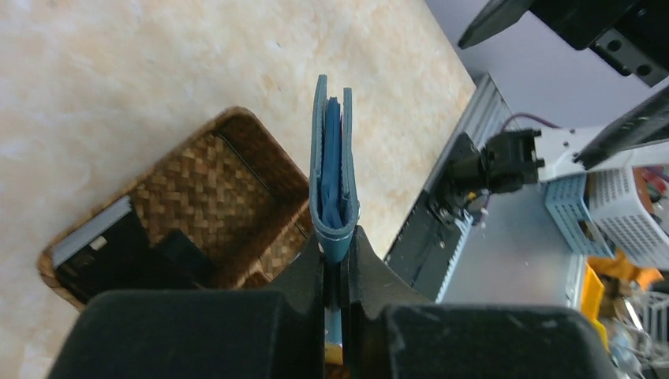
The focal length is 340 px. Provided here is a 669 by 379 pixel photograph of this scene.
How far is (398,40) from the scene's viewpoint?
59.3 cm

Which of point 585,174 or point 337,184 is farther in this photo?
point 585,174

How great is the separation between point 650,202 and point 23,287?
3.594 ft

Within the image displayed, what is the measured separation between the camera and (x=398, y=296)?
7.8 centimetres

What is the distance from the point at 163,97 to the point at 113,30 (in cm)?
7.3

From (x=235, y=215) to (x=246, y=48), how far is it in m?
0.200

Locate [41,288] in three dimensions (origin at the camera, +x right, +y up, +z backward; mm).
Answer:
(-228, -75, -257)

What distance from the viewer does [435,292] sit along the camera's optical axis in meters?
0.524

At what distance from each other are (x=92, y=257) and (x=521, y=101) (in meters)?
0.843

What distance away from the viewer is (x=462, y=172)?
0.570 meters

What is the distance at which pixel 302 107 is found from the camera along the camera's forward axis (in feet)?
1.441

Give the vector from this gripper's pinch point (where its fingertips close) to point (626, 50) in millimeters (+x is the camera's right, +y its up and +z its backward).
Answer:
(155, 95, -34)

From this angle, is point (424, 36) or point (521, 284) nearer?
point (424, 36)

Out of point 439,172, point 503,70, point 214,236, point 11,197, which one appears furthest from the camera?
point 503,70

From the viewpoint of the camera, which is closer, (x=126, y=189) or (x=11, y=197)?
(x=126, y=189)

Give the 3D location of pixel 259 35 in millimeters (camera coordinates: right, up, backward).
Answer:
(-100, 189, -418)

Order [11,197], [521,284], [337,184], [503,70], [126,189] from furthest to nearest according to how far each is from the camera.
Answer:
[503,70]
[521,284]
[11,197]
[126,189]
[337,184]

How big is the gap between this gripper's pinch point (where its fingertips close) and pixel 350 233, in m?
0.052

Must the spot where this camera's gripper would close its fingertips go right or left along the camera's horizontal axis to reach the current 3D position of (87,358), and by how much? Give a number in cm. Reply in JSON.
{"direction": "left", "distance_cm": 2.2}

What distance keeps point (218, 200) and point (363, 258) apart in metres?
0.278

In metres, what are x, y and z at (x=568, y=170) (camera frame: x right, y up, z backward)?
(0.317, 0.027, -0.469)

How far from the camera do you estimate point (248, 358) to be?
0.034 metres

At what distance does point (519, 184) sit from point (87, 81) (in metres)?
0.532

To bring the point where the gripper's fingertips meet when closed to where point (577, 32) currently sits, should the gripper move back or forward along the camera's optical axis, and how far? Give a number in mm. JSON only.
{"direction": "forward", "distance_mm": 38}

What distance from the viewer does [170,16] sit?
13.95 inches

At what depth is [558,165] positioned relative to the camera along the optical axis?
1.532 ft

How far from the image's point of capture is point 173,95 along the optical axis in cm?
34.3
